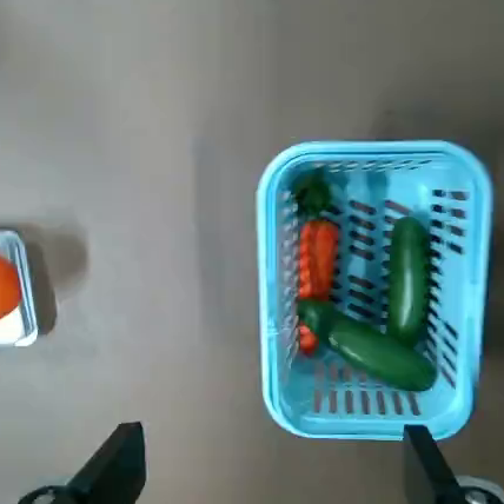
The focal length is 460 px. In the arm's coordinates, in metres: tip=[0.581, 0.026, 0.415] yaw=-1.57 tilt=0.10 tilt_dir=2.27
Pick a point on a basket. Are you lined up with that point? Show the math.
Basket: pixel (432, 180)
Going straight down, the gripper lands at: (320, 260)
Gap right in the image ≈ 0.124 m
Gap up in the image ≈ 0.088 m
Image right, in the arm's axes = (cos(yaw), sin(yaw)) = (cos(-1.57), sin(-1.57)) = (0.001, -1.000)
Image up, in the arm's axes = (-sin(yaw), cos(yaw)) = (1.000, 0.001)
Move = gap right × image right + gap up × image up = 0.124 × (0.001, -1.000) + 0.088 × (1.000, 0.001) = (0.088, -0.124) m
New position = tip + move = (0.581, 0.026) + (0.088, -0.124) = (0.669, -0.098) m
Distance to move = √(0.088² + (-0.124)²) = 0.152 m
Lined up (within 0.02 m)? 0.152 ≥ 0.02, so no
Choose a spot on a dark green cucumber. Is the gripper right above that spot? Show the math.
Dark green cucumber: pixel (372, 351)
Going straight down, the gripper lands at: (320, 260)
Gap right in the image ≈ 0.057 m
Gap up in the image ≈ -0.092 m
Image right, in the arm's axes = (cos(yaw), sin(yaw)) = (cos(-1.57), sin(-1.57)) = (0.001, -1.000)
Image up, in the arm's axes = (-sin(yaw), cos(yaw)) = (1.000, 0.001)
Move = gap right × image right + gap up × image up = 0.057 × (0.001, -1.000) + (-0.092) × (1.000, 0.001) = (-0.092, -0.057) m
New position = tip + move = (0.581, 0.026) + (-0.092, -0.057) = (0.489, -0.031) m
Distance to move = √((-0.092)² + (-0.057)²) = 0.108 m
Lined up (within 0.02 m)? 0.108 ≥ 0.02, so no
